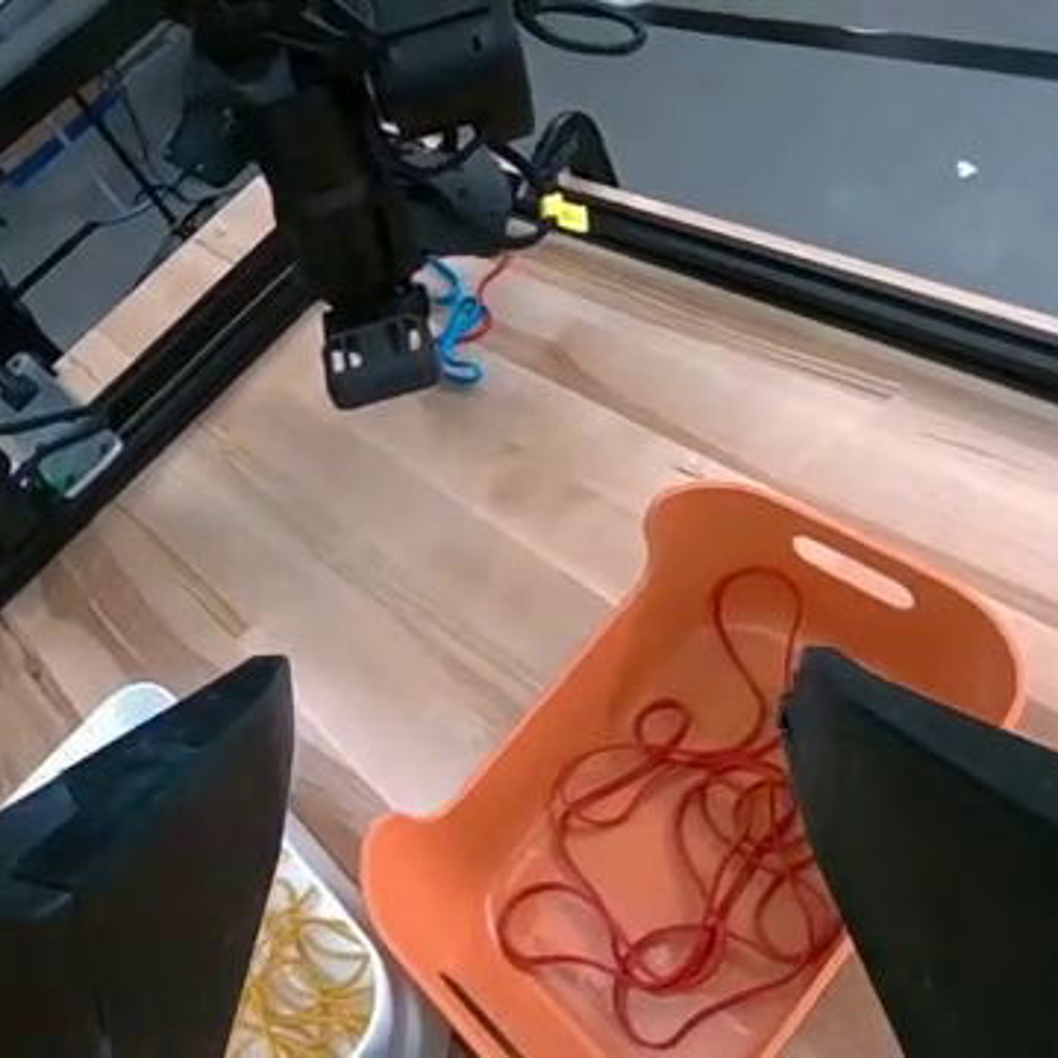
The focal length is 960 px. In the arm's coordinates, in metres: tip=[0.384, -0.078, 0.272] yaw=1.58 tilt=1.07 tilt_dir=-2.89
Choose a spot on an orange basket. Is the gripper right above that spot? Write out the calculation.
Orange basket: pixel (883, 606)
Going straight down, the gripper lands at: (804, 1023)
Offset right in the picture ≈ 0.052 m
Offset up in the picture ≈ 0.135 m
Picture right, in the arm's axes = (cos(yaw), sin(yaw)) = (cos(1.58), sin(1.58)) = (-0.009, 1.000)
Picture up, in the arm's axes = (-sin(yaw), cos(yaw)) = (-1.000, -0.009)
Move = offset right × picture right + offset up × picture up = 0.052 × (-0.009, 1.000) + 0.135 × (-1.000, -0.009) = (-0.135, 0.051) m
New position = tip + move = (0.384, -0.078) + (-0.135, 0.051) = (0.249, -0.027) m
Distance to move = √((-0.135)² + 0.051²) = 0.144 m
Lined up (within 0.02 m)? 0.144 ≥ 0.02, so no
